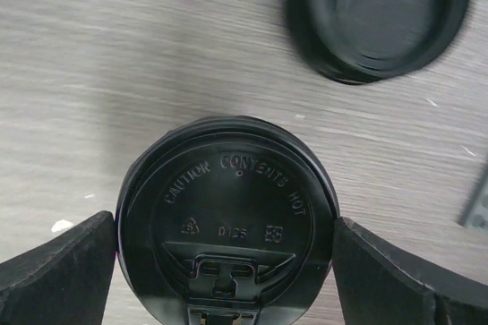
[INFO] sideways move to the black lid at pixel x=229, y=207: 0.1 inches to the right.
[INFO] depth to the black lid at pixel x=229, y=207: 5.5 inches.
